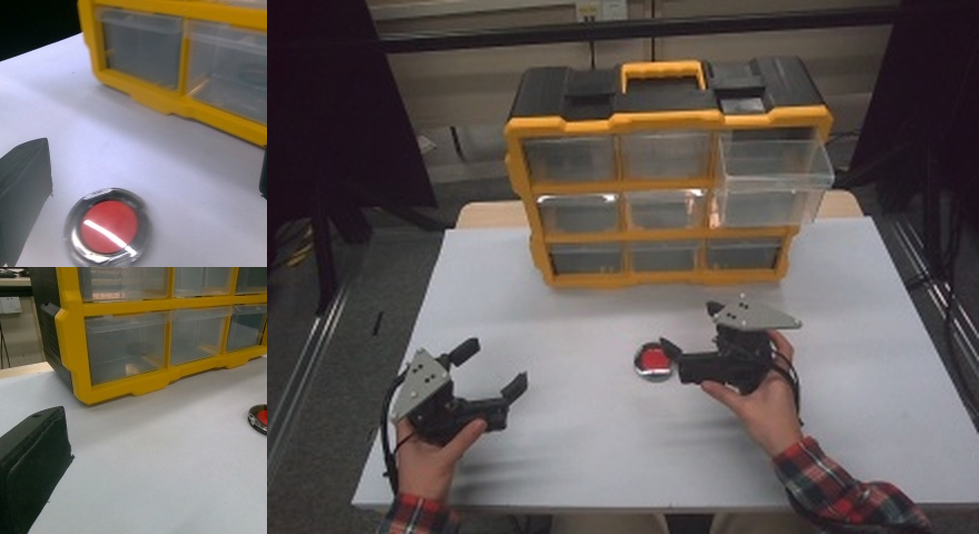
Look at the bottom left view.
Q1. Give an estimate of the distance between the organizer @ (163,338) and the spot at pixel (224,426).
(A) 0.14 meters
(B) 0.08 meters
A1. (A)

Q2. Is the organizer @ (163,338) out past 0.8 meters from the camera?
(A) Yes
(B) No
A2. (B)

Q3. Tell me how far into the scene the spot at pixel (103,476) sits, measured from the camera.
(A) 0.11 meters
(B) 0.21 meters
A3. (B)

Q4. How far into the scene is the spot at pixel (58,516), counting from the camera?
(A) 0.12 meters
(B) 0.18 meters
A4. (B)

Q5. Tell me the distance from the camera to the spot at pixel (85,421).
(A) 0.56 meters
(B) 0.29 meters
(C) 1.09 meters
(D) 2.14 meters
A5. (B)

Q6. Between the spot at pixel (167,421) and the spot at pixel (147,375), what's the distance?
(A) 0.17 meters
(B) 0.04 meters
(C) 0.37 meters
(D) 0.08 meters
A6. (D)

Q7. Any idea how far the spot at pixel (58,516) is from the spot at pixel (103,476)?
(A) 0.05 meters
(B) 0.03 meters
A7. (A)

